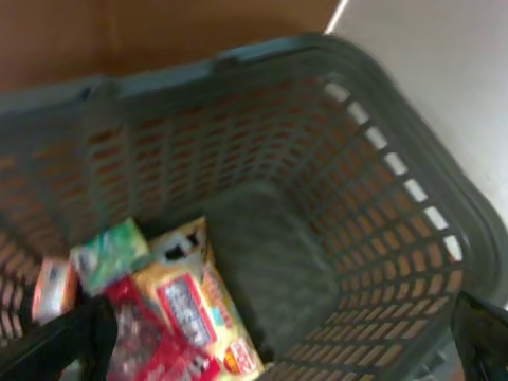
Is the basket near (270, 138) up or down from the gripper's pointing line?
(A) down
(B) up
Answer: (A) down
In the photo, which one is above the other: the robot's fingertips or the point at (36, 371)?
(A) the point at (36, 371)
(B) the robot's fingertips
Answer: (B) the robot's fingertips
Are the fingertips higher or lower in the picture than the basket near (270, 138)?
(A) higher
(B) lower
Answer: (B) lower
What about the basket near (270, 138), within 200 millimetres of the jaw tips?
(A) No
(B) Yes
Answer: (A) No
